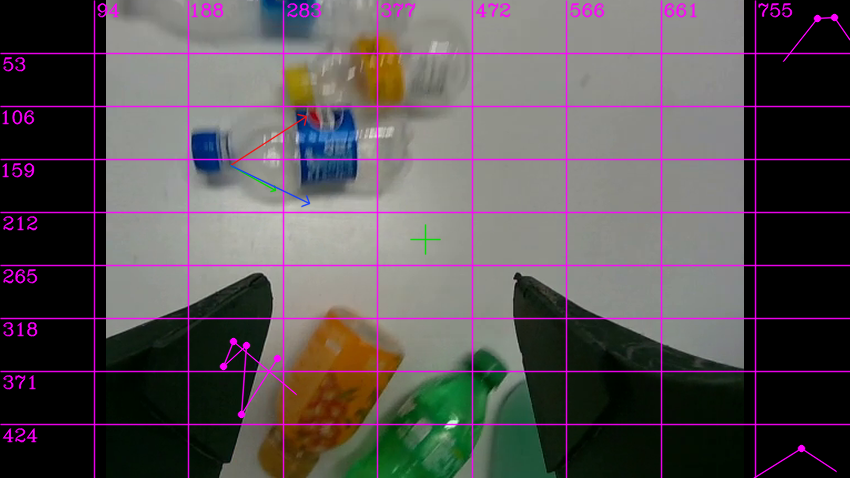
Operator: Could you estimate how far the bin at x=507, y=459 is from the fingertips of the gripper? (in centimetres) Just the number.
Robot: 29.1
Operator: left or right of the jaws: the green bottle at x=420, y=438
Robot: right
